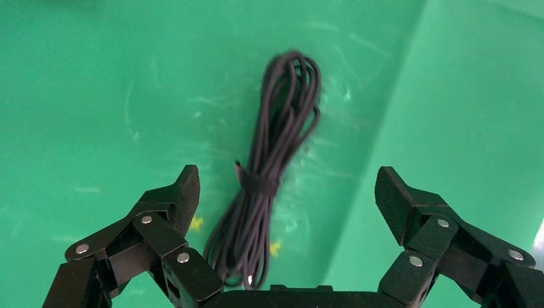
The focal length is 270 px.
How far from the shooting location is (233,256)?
0.205 meters

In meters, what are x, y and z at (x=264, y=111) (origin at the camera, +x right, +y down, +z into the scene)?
(-0.002, -0.028, 0.186)

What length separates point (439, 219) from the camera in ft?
0.343

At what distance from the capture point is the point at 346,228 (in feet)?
0.729

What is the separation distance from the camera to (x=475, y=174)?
0.214 metres

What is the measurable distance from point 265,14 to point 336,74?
6.2 centimetres

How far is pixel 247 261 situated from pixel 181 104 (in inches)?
4.90

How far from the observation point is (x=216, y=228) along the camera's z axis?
0.688 ft

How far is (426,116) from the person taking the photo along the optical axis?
203mm

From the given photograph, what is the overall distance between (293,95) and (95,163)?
152 millimetres

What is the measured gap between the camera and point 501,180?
214mm

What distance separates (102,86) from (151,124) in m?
0.039

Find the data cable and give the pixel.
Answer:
(272, 173)

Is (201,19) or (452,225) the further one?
(201,19)

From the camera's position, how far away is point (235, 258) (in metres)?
0.203

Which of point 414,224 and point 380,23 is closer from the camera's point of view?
point 414,224

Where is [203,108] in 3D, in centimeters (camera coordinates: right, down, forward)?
(-4.5, -3.2, 19.3)
